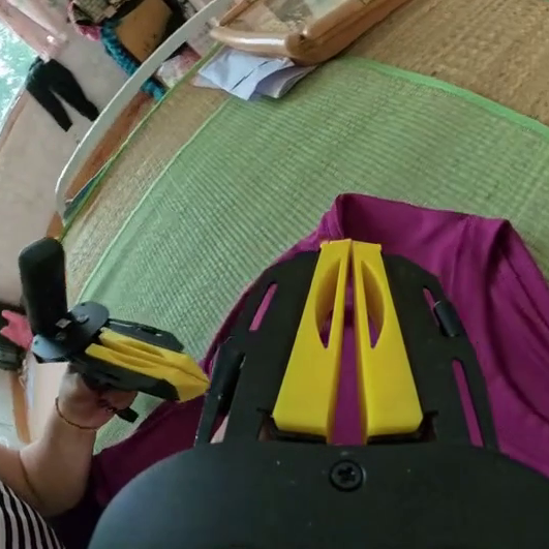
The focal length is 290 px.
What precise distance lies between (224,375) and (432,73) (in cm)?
34.7

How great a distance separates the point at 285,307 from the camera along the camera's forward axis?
0.290ft

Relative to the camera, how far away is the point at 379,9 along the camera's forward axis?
276 mm

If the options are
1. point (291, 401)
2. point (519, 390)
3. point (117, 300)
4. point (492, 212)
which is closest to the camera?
point (291, 401)

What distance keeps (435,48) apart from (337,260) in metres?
0.34

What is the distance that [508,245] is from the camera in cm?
15.6

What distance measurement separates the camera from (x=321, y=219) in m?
0.25

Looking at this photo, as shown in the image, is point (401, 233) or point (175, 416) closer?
point (401, 233)

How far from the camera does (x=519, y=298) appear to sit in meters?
0.15

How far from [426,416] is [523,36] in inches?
16.30

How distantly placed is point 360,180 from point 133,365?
0.26 meters

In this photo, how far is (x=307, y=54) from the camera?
31.2 centimetres

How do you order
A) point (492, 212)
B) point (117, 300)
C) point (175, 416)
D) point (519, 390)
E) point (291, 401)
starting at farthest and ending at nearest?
point (117, 300)
point (175, 416)
point (492, 212)
point (519, 390)
point (291, 401)

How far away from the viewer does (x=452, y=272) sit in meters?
0.18

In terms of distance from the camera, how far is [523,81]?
6.83 inches

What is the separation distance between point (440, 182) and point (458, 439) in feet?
0.73

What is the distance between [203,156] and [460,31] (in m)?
0.40

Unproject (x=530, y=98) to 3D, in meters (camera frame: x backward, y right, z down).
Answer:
(-0.168, 0.237, -0.170)

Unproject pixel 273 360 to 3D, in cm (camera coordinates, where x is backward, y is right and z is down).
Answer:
(-7.6, -0.1, 2.3)

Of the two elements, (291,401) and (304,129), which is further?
(304,129)

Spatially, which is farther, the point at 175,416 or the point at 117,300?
the point at 117,300

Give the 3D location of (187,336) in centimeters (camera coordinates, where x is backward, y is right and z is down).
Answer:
(-32.7, -10.1, 7.0)

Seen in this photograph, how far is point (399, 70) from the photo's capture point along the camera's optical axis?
260mm
